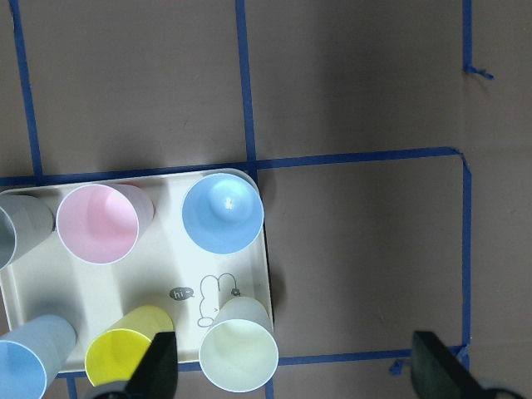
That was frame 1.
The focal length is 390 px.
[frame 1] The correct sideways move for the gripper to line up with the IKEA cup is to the left.
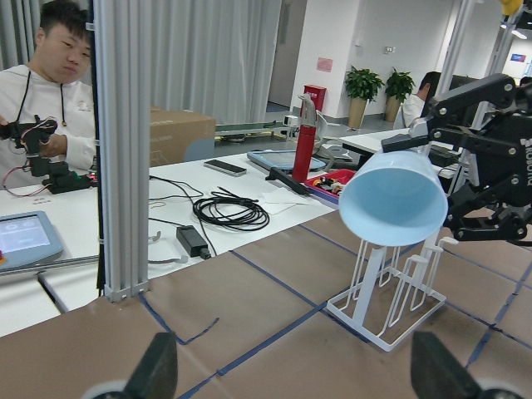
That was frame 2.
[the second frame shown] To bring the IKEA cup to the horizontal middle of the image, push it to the left.
